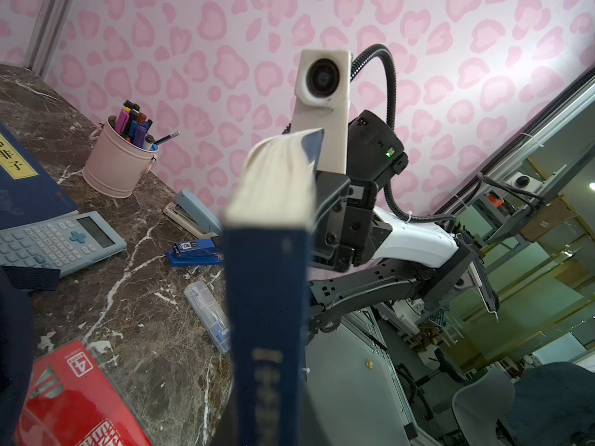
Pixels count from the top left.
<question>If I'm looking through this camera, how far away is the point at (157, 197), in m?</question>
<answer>~0.552m</answer>
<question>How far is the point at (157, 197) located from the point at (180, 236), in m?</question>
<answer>~0.115m</answer>
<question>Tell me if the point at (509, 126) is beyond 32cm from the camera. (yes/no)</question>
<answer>Yes</answer>
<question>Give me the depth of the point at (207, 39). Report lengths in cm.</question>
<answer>~57.0cm</answer>
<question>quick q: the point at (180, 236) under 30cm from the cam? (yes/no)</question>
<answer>No</answer>
